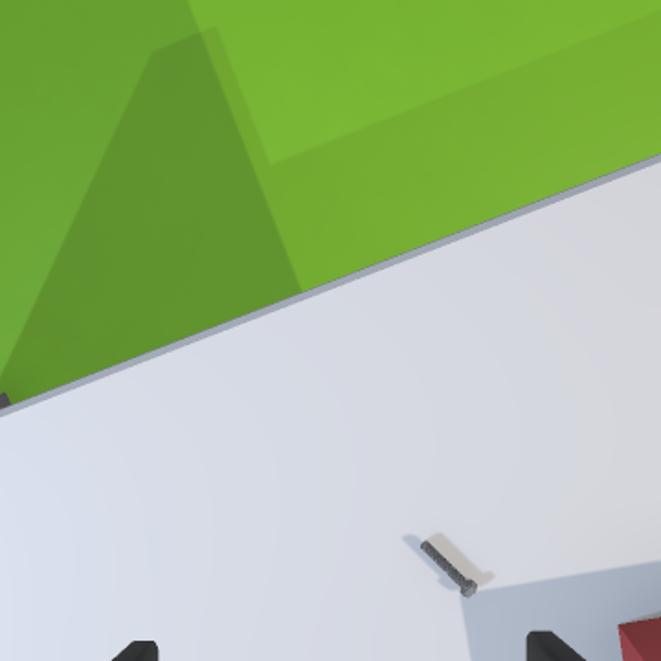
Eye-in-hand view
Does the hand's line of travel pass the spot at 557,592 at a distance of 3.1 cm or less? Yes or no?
No
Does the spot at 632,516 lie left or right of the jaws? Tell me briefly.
Easy: right.
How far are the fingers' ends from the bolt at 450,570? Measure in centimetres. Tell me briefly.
It's 8.9 cm.
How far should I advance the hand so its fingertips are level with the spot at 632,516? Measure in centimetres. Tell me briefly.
Around 8.2 cm to go.
